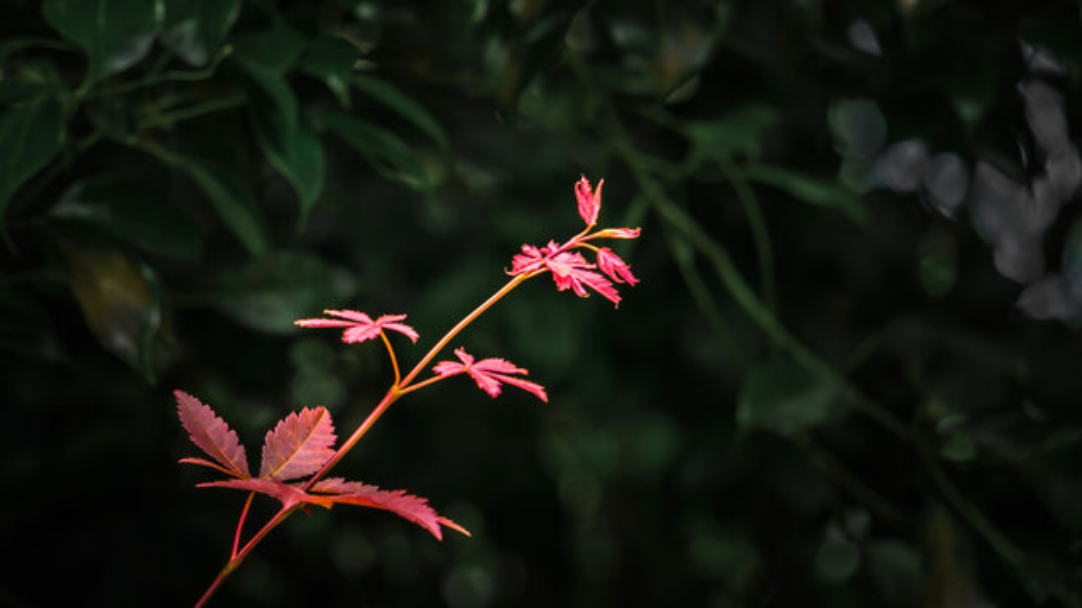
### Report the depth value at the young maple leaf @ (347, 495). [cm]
Around 34.2 centimeters

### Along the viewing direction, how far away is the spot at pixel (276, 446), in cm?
Around 35.8 centimeters

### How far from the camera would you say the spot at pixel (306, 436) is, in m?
Around 0.358 meters

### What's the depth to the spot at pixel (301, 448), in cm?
Around 35.7 centimeters

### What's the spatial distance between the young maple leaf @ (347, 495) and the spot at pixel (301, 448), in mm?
Around 21 millimeters

